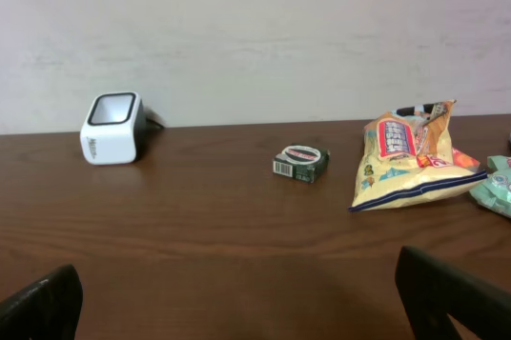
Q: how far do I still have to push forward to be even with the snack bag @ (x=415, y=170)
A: 247 mm.
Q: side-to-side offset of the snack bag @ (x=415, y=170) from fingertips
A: 210 mm to the right.
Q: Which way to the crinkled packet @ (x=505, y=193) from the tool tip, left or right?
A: Right.
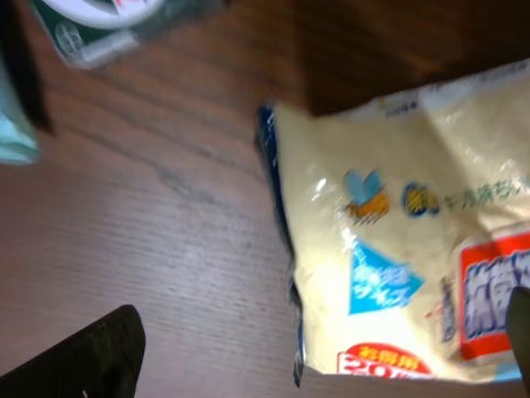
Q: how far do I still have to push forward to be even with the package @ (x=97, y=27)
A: 62 mm.
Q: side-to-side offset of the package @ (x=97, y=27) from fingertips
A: 74 mm to the left.
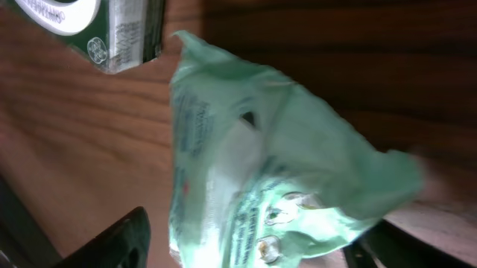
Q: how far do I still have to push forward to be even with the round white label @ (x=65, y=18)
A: 13 mm.
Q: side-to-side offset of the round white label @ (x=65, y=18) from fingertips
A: 55 mm to the left.
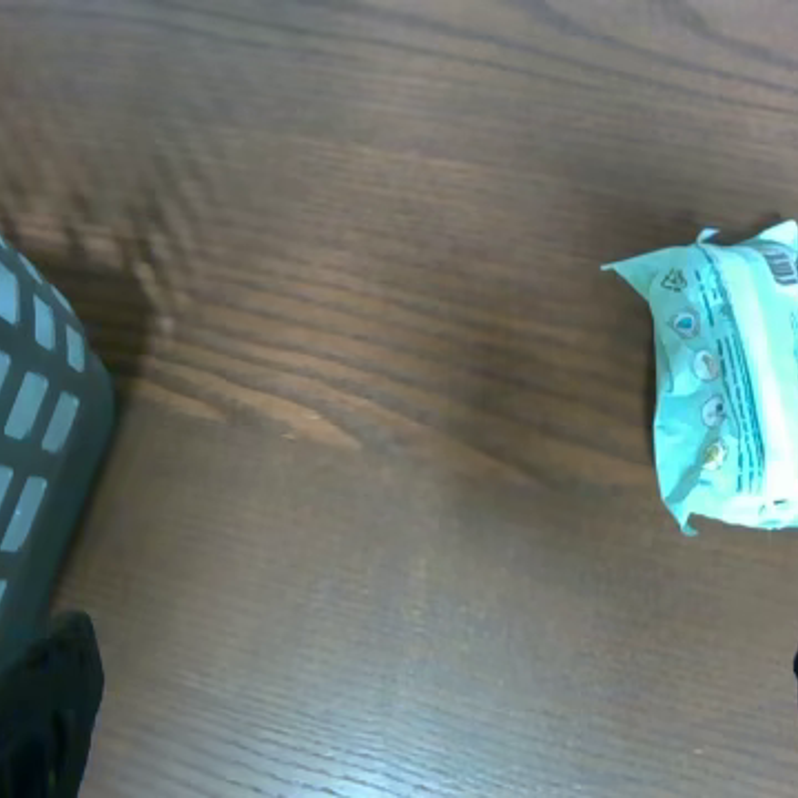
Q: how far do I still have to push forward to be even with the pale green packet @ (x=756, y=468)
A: 142 mm.
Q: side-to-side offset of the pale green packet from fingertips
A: 108 mm to the right.
